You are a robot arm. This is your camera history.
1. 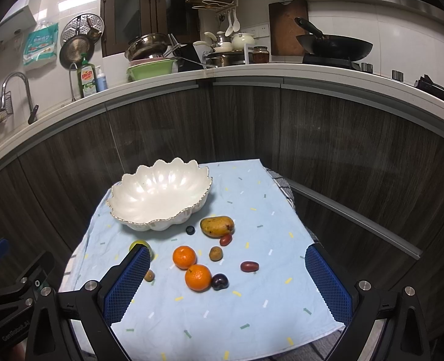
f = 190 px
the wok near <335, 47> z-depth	16.9 in
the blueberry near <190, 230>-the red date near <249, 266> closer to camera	the red date
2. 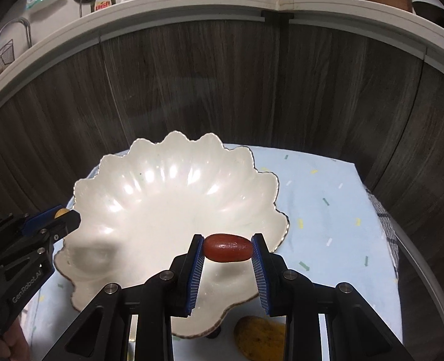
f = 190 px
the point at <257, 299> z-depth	6.9 in
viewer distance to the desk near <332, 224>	9.1 in
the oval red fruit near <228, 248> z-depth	4.1 in
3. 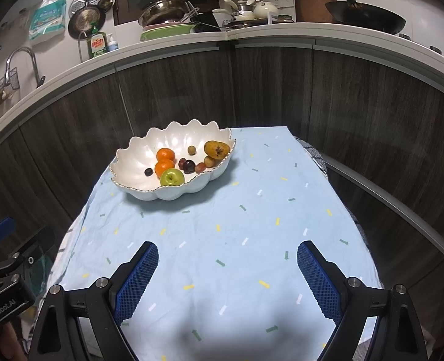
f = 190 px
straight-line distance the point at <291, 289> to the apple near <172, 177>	10.7 in
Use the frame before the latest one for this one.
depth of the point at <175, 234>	9.2 in
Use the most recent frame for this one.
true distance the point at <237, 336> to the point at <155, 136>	19.1 in
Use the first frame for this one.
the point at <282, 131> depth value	22.4 in
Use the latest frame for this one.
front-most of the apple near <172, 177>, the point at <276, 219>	the point at <276, 219>
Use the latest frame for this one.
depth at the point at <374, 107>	12.1 in
